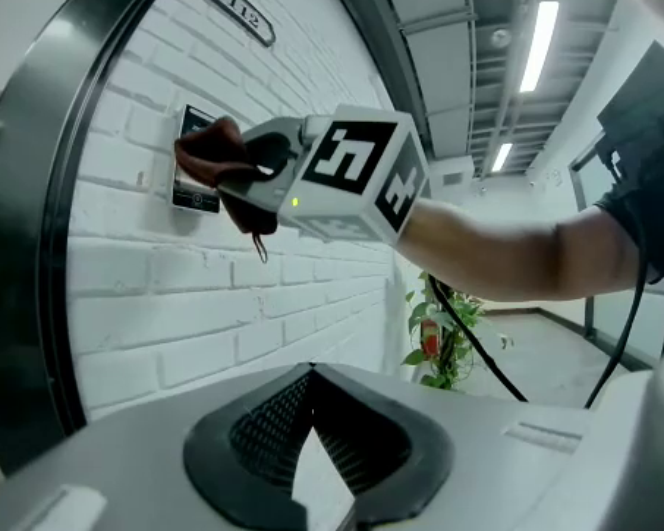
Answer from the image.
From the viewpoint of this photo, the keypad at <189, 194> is 24.7 cm away.
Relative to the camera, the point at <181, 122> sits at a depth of 23.0 cm.
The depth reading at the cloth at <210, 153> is 17.1 cm.
